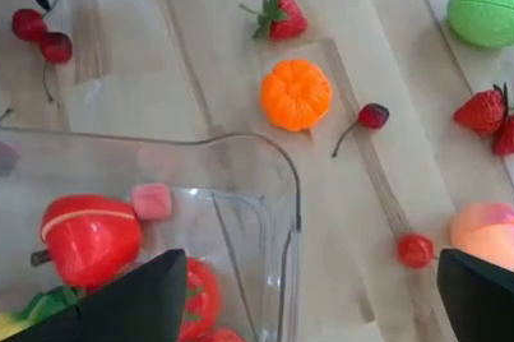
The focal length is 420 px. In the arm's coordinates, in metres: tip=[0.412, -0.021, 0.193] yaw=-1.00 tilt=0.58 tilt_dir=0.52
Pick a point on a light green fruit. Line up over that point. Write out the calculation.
Light green fruit: at (496, 14)
Where the gripper would land: (290, 282)
Gap right in the picture ≈ 0.154 m
Gap up in the picture ≈ 0.198 m
Picture right, in the arm's axes = (cos(yaw), sin(yaw)) = (cos(-1.00), sin(-1.00)) = (0.540, -0.841)
Picture up, in the arm's axes = (-sin(yaw), cos(yaw)) = (0.841, 0.540)
Move = gap right × picture right + gap up × picture up = 0.154 × (0.540, -0.841) + 0.198 × (0.841, 0.540) = (0.250, -0.023) m
Target = tip + move = (0.412, -0.021) + (0.250, -0.023) = (0.662, -0.044) m
Length of the move = √(0.250² + (-0.023)²) = 0.251 m
Already lined up (within 0.02 m)? 0.251 ≥ 0.02, so no
